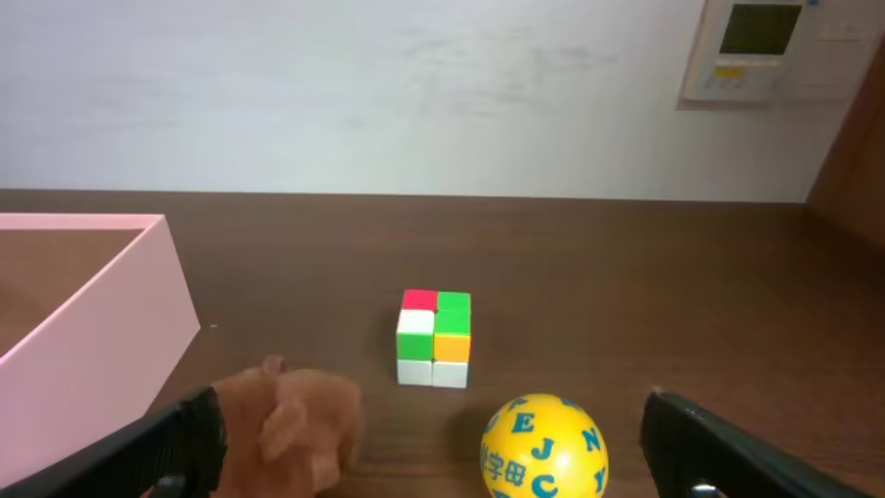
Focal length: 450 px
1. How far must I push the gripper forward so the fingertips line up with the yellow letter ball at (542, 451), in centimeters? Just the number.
8.0
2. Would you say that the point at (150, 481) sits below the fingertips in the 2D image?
Yes
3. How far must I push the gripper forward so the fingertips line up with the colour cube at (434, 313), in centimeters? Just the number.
19.2
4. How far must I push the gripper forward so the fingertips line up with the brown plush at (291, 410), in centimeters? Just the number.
9.2
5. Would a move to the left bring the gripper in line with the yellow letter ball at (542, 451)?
No
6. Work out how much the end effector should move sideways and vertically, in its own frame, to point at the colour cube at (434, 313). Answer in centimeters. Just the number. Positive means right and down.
-0.4, 9.9
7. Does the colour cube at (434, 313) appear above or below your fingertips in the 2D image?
Above
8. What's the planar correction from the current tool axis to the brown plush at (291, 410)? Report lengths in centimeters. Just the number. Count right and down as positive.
-7.2, 9.0
